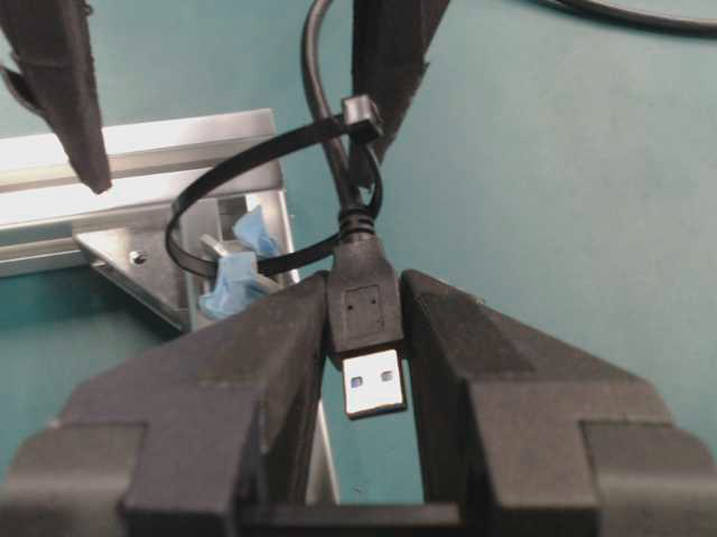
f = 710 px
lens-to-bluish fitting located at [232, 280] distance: 18.2 centimetres
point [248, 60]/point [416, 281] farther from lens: Point [248, 60]
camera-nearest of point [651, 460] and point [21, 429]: Point [651, 460]
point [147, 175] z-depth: 20.2 centimetres
